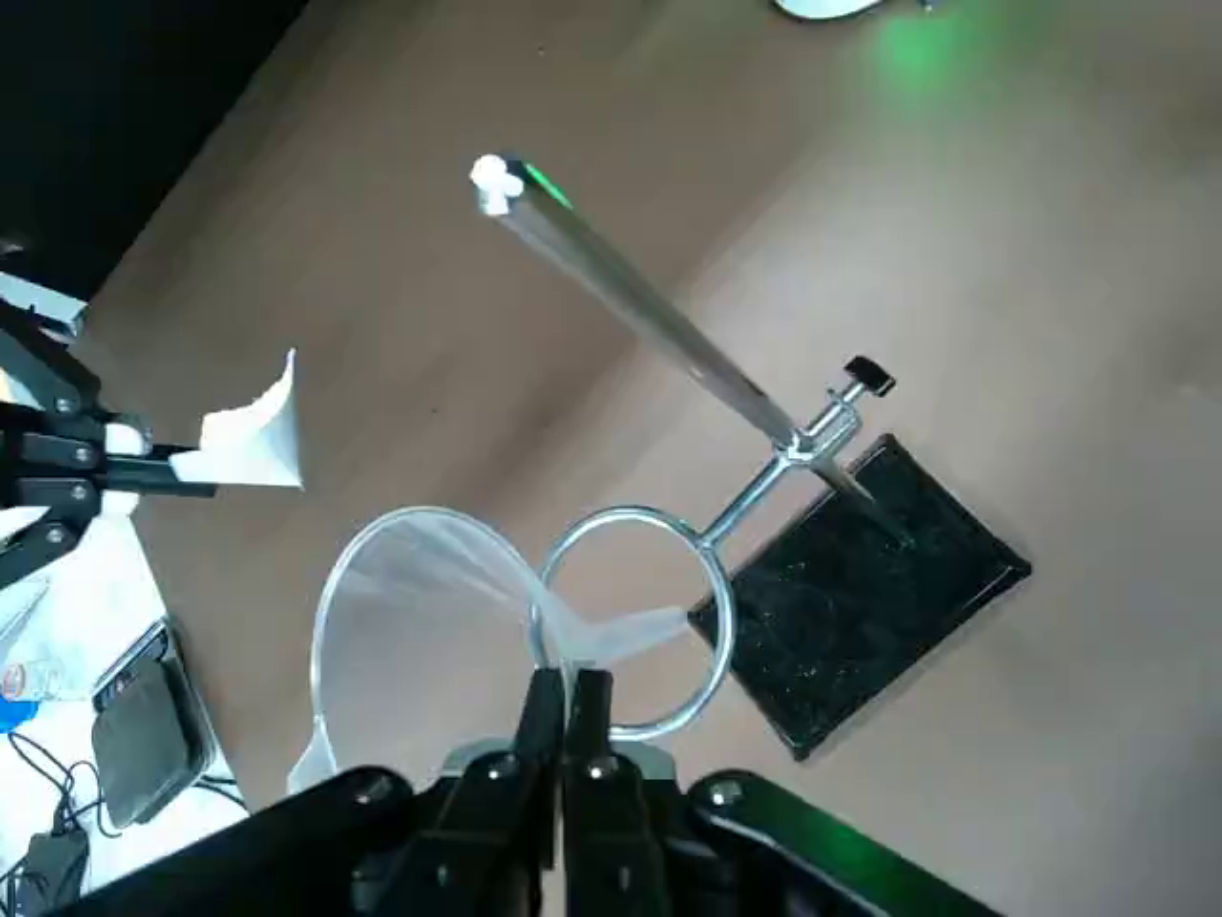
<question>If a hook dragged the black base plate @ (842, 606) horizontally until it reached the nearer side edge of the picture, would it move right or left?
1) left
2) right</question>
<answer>2</answer>
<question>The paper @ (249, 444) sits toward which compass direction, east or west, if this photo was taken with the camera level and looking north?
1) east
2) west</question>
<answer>2</answer>
